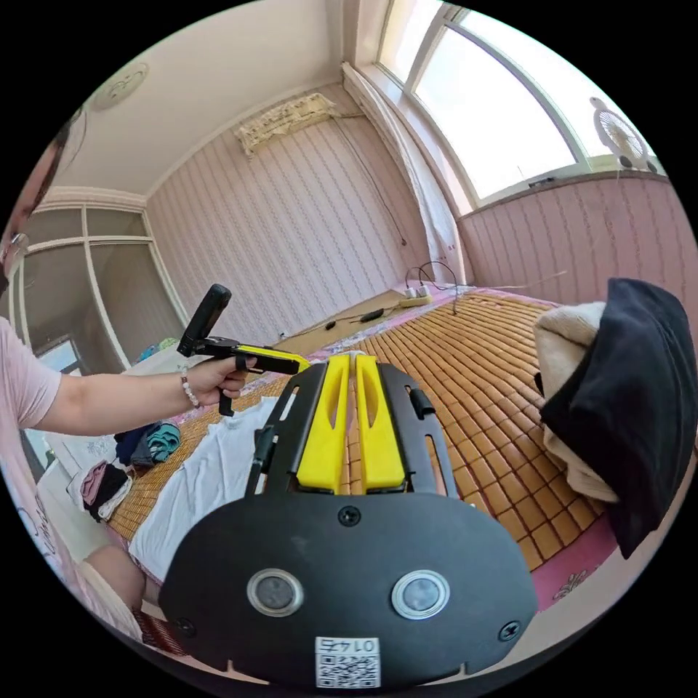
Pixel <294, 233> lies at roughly 166.1 cm from the camera.
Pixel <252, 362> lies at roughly 29.6 cm from the camera.
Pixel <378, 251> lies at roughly 173.8 cm from the camera.
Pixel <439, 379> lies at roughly 44.7 cm from the camera.
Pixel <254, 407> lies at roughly 74.2 cm from the camera.
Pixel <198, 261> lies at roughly 165.6 cm from the camera.
